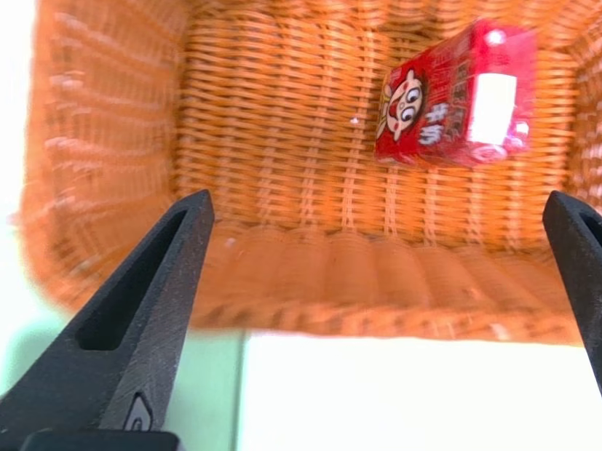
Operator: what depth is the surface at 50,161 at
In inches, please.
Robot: Approx. 8.0 inches.
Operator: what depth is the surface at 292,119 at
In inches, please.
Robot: Approx. 11.1 inches.
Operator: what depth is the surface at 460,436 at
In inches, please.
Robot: Approx. 10.9 inches.
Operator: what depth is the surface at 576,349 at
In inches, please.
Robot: Approx. 10.9 inches.
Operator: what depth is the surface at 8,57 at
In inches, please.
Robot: Approx. 11.8 inches.
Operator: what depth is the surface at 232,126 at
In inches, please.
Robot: Approx. 11.1 inches.
